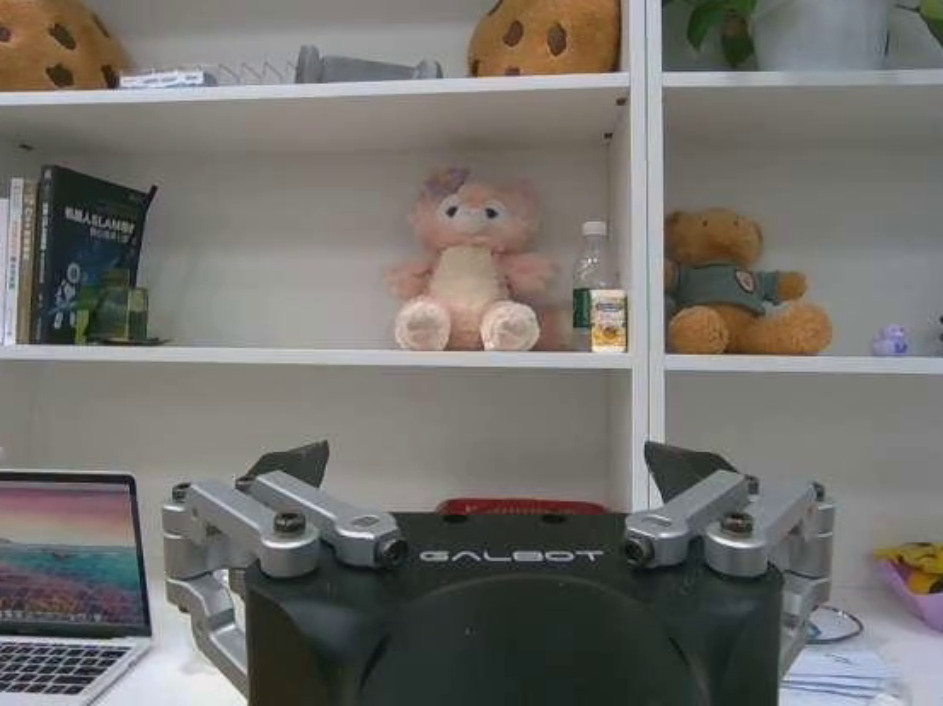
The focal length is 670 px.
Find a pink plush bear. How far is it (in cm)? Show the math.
Pixel: (466, 292)
Opposite edges: (416, 260), (548, 260)
Apparent size = 548 − 416 = 132 px
True size ≈ 18.7 cm
Depth = focal length × true size ÷ apparent size = 670 × 18.7 ÷ 132 = 94.9 cm
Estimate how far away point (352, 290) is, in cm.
108.1
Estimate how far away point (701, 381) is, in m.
1.021
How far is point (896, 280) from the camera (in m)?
1.001
